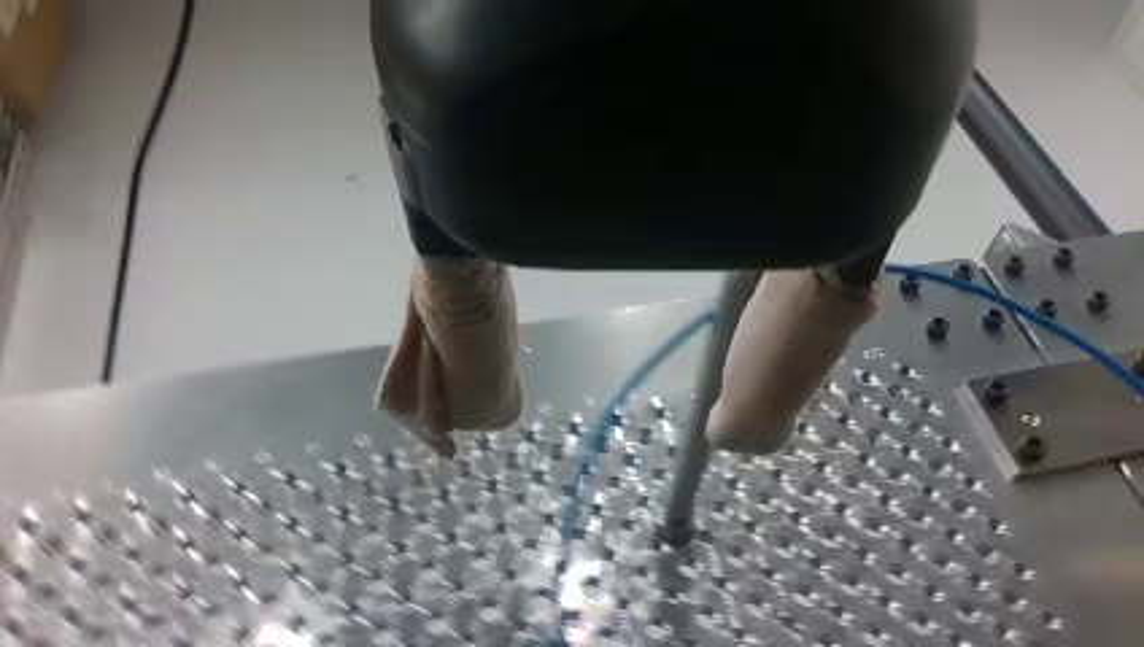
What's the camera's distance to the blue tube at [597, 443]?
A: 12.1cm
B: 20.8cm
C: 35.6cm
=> C
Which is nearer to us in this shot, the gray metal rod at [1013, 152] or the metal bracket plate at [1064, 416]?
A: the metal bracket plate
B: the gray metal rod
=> A
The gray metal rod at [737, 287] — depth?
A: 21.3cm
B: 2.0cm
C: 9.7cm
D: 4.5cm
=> A
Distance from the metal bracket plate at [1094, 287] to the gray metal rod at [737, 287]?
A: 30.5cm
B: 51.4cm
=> A
